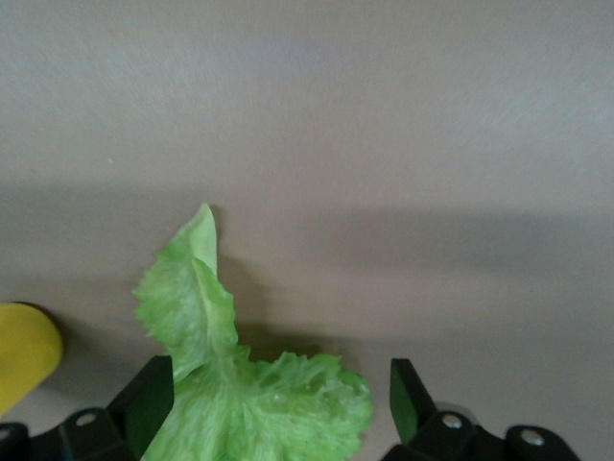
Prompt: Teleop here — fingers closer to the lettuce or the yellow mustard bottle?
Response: the lettuce

